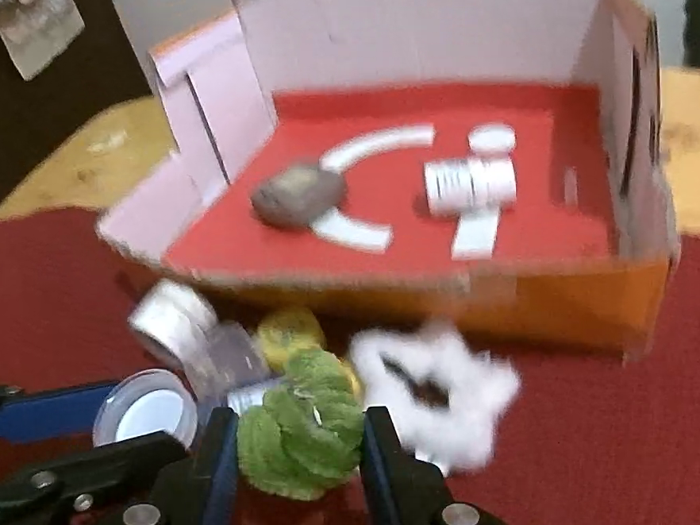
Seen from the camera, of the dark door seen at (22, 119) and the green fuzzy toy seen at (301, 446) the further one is the dark door.
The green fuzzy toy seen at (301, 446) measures 1 in across.
